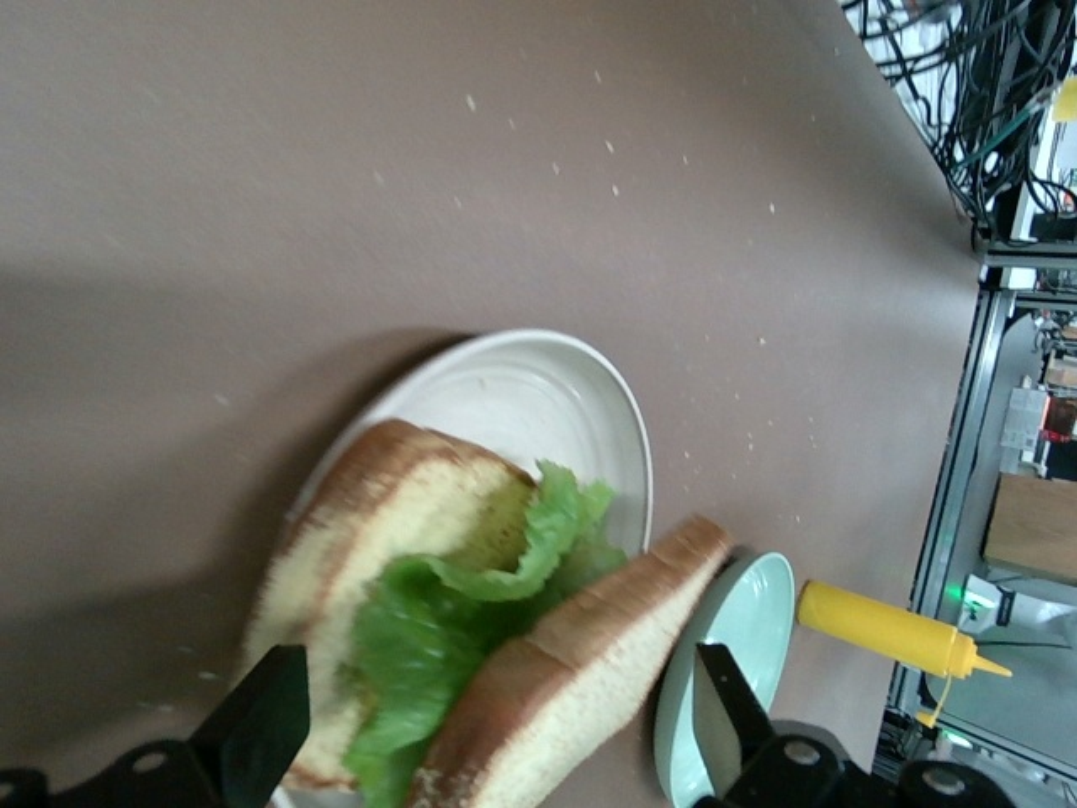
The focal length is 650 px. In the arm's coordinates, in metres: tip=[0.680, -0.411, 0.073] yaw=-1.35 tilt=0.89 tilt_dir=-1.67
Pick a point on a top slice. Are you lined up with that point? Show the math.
Top slice: pixel (579, 667)
Where the gripper would land if lowered straight down: (423, 610)
Gap right in the image ~ 0.023 m
Gap up in the image ~ -0.014 m
Image right, in the arm's axes = (cos(yaw), sin(yaw)) = (cos(-1.35), sin(-1.35)) = (0.219, -0.976)
Image up, in the arm's axes = (-sin(yaw), cos(yaw)) = (0.976, 0.219)
Move = gap right * image right + gap up * image up = 0.023 * (0.219, -0.976) + (-0.014) * (0.976, 0.219) = (-0.009, -0.026) m
New position = tip + move = (0.680, -0.411) + (-0.009, -0.026) = (0.671, -0.437) m
Distance to move = sqrt((-0.009)**2 + (-0.026)**2) = 0.028 m
Lined up (within 0.02 m)? 0.028 >= 0.02, so no
